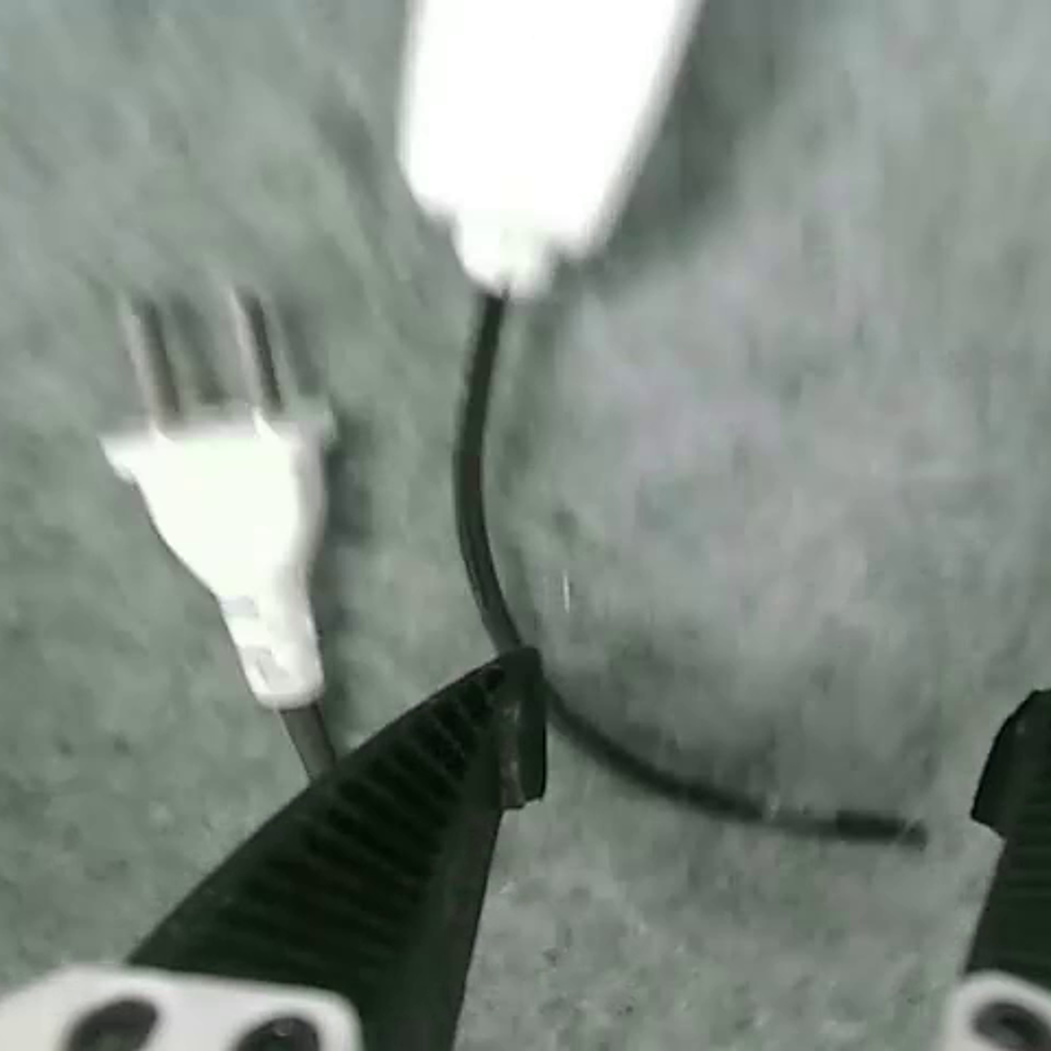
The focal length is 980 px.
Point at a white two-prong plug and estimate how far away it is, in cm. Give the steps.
Pixel: (233, 487)
Edges: (163, 539), (334, 432)
Size in pixels = sqrt((334 - 163)^2 + (539 - 432)^2) = 202 px
Physical size: about 2.4 cm
Depth = focal length * physical size / size in pixels = 980 * 2.4 / 202 = 11.6 cm
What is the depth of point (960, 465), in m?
0.13
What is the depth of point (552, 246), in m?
0.11
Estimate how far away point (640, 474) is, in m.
0.13
